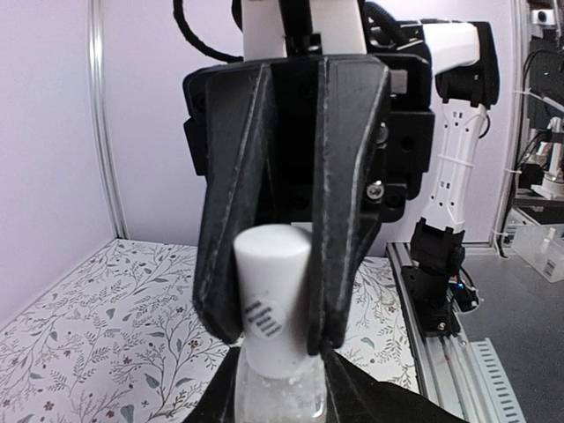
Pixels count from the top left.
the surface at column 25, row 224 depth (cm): 48.1
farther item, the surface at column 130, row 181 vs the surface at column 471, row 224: surface at column 130, row 181
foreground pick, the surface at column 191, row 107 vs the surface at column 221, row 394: surface at column 221, row 394
